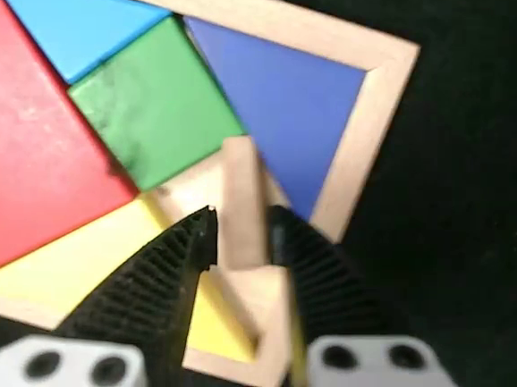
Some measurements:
Suppose the image is mirrored top-to-bottom; is the green square then positioned lower in it than the yellow triangle @ (72,266)?
a: yes b: no
Answer: a
When swapping the light blue triangle @ (72,15) and the green square, which object travels toward the left of the frame: the light blue triangle @ (72,15) or the green square?
a: the light blue triangle b: the green square
Answer: b
To set a cup at the far right of the pair in the image, next to which object should it go, the dark blue triangle @ (287,110) or the yellow triangle @ (72,266)?
a: the dark blue triangle b: the yellow triangle
Answer: a
Scanning the image right to left, which of the green square or the dark blue triangle @ (287,110) would the arm reach last?
a: the green square b: the dark blue triangle
Answer: a
Would cropping away the right half of the photo leave the light blue triangle @ (72,15) in it?
a: no b: yes
Answer: b
Suppose you tipped the photo onto its side so its top edge faced right. Which of the light blue triangle @ (72,15) or the red triangle @ (29,154) would sit nearer the left edge?
a: the red triangle b: the light blue triangle
Answer: a
